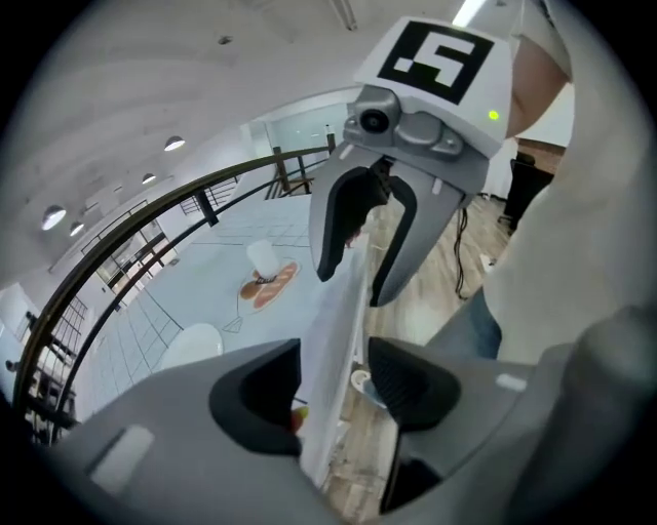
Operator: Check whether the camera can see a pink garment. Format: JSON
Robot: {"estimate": false}
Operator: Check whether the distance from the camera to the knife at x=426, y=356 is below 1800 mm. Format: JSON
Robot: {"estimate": null}
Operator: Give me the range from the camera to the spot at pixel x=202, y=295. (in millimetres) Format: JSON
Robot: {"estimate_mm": 298}
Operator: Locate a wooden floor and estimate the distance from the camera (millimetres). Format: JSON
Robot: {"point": [436, 255], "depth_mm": 1292}
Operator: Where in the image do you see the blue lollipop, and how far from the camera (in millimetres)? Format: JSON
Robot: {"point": null, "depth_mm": null}
